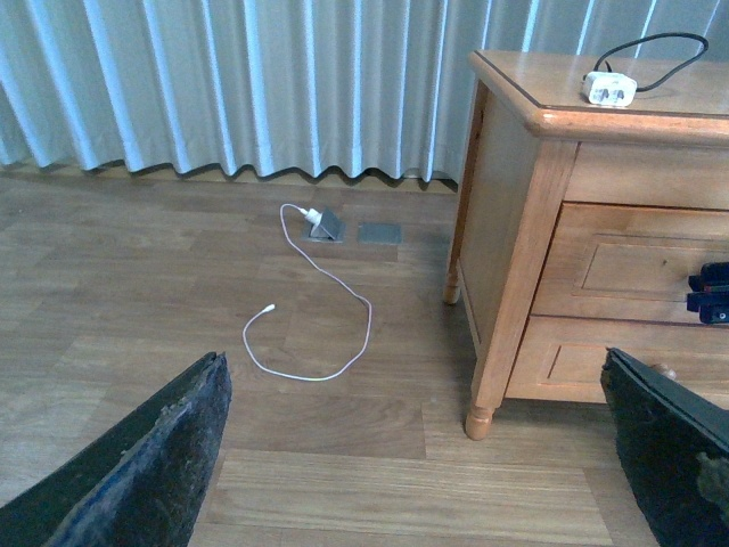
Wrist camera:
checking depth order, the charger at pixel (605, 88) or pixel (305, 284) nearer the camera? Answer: The charger at pixel (605, 88).
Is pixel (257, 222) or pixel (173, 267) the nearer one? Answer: Pixel (173, 267).
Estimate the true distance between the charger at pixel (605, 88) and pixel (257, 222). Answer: 105.9 centimetres.
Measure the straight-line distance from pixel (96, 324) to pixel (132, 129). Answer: 83.0 centimetres.
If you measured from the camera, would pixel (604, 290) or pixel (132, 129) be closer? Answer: Pixel (604, 290).
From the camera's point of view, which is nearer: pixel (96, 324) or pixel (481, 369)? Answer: Pixel (481, 369).
